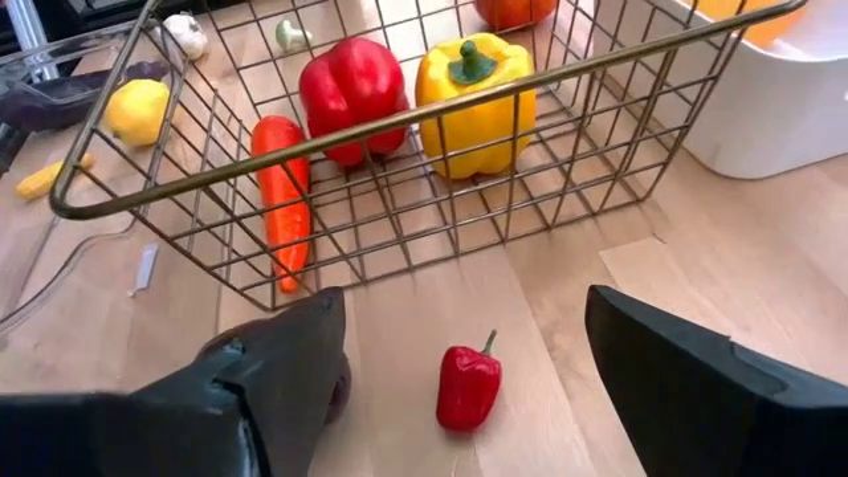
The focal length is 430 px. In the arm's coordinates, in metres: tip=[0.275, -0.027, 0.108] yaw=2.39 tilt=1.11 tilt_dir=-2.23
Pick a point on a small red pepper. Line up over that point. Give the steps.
Small red pepper: pixel (467, 384)
Going straight down, the gripper lands at: (494, 449)
Error right in the picture ≈ -0.009 m
Error up in the picture ≈ 0.019 m
Picture right, in the arm's axes = (cos(yaw), sin(yaw)) = (cos(2.39), sin(2.39)) = (-0.731, 0.683)
Picture up, in the arm's axes = (-sin(yaw), cos(yaw)) = (-0.683, -0.731)
Move = error right * picture right + error up * picture up = -0.009 * (-0.731, 0.683) + 0.019 * (-0.683, -0.731) = (-0.006, -0.020) m
New position = tip + move = (0.275, -0.027) + (-0.006, -0.020) = (0.269, -0.047) m
Length of the move = sqrt((-0.006)^2 + (-0.020)^2) = 0.021 m
Lined up before the move (within 0.02 m)? 0.021 >= 0.02, so no
